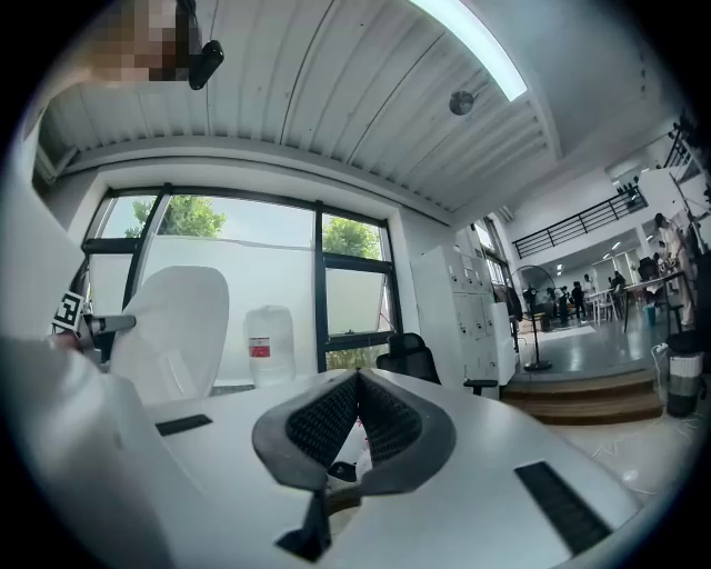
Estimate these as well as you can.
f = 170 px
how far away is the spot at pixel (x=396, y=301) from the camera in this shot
I'd say 1908 mm.
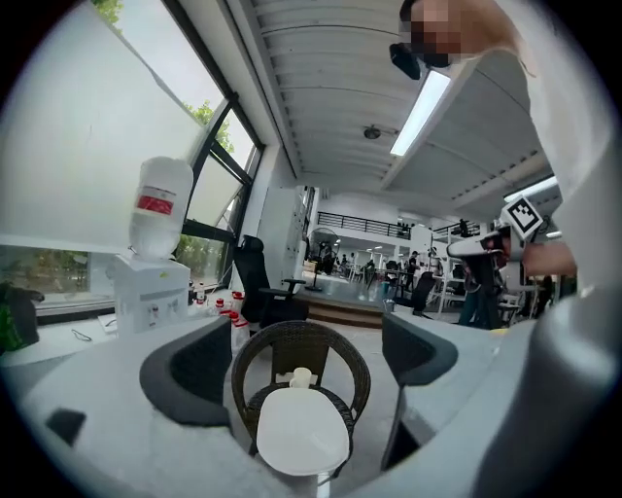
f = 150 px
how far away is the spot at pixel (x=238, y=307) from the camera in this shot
I'd say 1235 mm.
